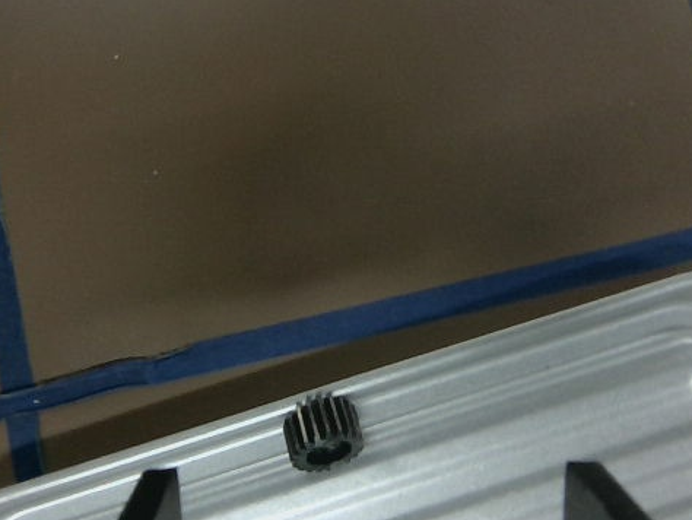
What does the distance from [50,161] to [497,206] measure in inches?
5.67

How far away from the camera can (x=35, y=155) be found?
0.214m

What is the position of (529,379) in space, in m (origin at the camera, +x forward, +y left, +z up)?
(0.212, -0.056, -0.036)

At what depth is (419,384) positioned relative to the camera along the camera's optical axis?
209 mm

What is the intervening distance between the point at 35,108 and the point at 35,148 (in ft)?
0.043

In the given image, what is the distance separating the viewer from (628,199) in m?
0.221

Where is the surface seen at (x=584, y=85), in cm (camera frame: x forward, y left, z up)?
(22.4, -7.8, 5.7)

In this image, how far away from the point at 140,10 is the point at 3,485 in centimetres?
15.6

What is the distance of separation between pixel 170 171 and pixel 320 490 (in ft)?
0.359

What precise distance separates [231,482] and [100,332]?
0.061 metres

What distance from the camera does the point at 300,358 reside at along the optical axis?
0.211 meters

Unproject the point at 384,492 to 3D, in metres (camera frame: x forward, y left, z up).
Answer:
(0.206, -0.011, -0.070)

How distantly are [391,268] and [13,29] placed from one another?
147 millimetres

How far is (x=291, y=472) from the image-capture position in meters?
0.205

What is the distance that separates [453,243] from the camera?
0.217 meters

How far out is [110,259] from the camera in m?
0.212

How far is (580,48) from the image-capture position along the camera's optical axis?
0.740 feet

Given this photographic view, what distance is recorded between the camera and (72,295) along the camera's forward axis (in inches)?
8.26
